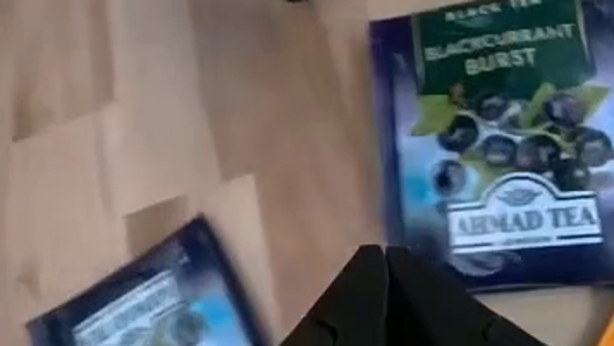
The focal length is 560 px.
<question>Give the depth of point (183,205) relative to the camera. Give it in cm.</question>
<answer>16.5</answer>
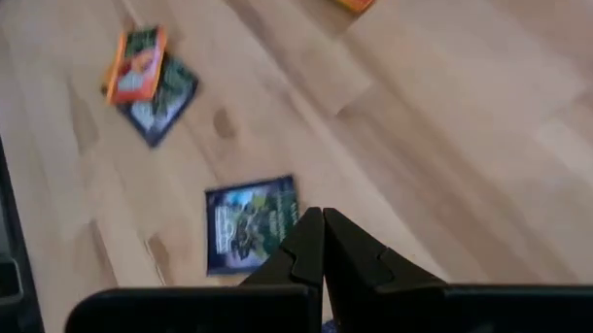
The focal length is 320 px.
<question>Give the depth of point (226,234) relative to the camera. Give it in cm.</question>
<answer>23.4</answer>
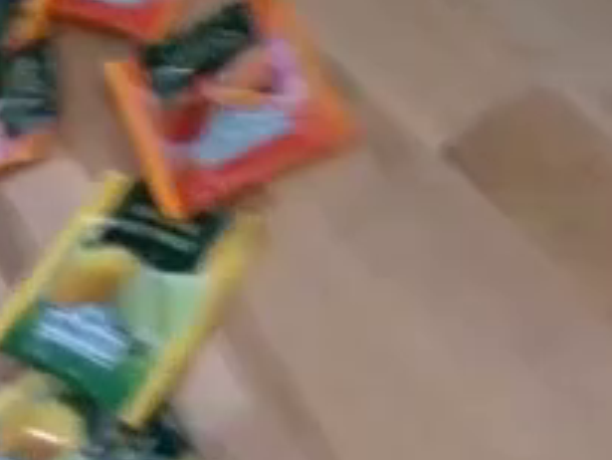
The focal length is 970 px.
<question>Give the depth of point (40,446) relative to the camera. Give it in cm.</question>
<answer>27.8</answer>
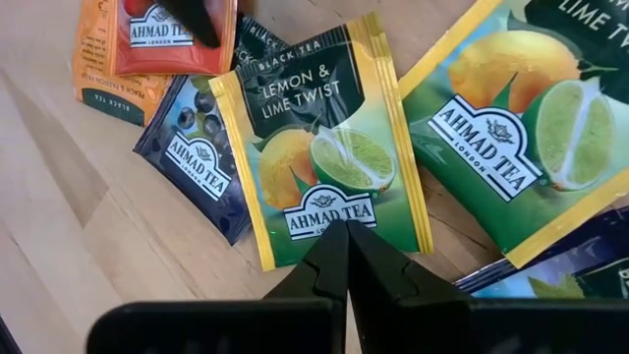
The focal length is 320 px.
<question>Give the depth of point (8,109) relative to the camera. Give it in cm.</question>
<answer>14.3</answer>
